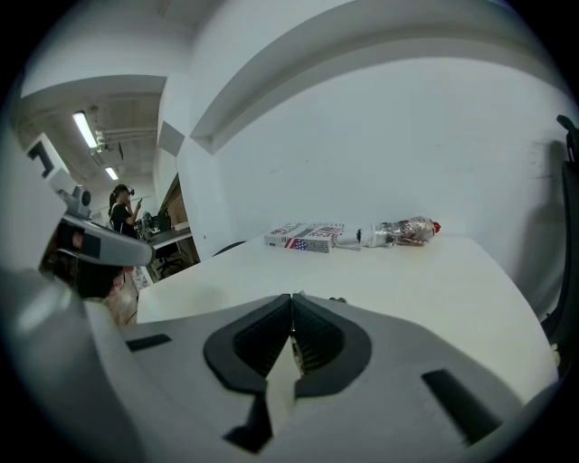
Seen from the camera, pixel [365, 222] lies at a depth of 43.0 centimeters.
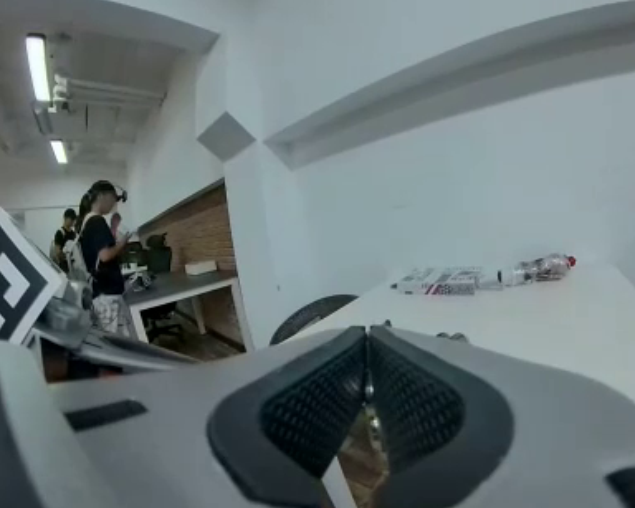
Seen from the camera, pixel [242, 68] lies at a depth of 108.3 centimeters.
